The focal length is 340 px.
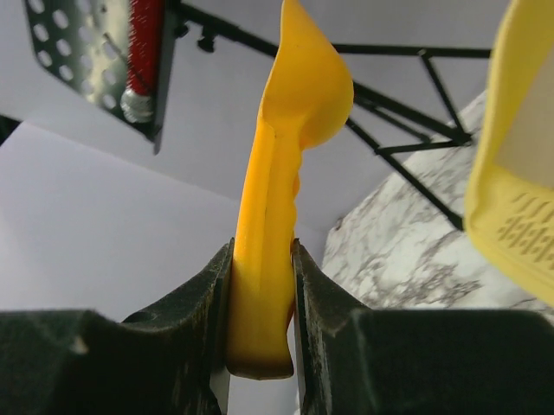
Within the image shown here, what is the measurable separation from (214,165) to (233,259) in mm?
816

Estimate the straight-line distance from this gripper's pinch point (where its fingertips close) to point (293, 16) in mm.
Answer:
127

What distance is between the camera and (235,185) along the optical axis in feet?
3.172

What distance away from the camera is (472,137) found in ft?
1.650

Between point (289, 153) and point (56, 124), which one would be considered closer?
point (289, 153)

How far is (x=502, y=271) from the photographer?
0.278 m

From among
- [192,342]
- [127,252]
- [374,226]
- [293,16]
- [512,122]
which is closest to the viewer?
[192,342]

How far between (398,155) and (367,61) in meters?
0.244

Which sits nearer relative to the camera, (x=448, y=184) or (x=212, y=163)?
(x=448, y=184)

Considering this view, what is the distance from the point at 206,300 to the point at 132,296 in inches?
32.55

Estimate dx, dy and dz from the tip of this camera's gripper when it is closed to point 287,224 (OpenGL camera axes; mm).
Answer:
(9, 14, 17)

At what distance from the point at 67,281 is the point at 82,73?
531mm

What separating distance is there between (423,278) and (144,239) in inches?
27.05

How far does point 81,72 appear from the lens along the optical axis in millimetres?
462

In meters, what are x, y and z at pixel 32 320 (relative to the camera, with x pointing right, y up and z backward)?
(-0.025, -0.011, -0.034)

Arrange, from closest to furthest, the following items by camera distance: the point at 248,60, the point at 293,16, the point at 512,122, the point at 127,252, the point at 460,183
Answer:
the point at 293,16 < the point at 512,122 < the point at 460,183 < the point at 248,60 < the point at 127,252

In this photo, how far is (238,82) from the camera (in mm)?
664

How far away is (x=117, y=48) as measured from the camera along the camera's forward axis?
41.1 centimetres

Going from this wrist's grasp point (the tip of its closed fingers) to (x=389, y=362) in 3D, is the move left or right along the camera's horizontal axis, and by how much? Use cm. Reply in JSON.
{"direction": "right", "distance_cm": 1.7}

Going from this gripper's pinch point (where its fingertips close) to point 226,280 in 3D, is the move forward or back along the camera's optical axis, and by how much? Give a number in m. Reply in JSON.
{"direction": "back", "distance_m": 0.040}

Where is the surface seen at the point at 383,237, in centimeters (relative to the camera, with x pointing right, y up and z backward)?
(21.0, -5.6, -68.1)

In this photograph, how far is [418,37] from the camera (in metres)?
0.502

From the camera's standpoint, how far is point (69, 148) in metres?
0.924

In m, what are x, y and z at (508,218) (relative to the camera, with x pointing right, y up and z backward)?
(0.191, -0.008, -0.280)

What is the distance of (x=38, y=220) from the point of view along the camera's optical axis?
82.1 cm

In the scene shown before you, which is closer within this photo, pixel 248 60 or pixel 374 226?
pixel 248 60

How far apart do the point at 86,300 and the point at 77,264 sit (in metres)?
0.093
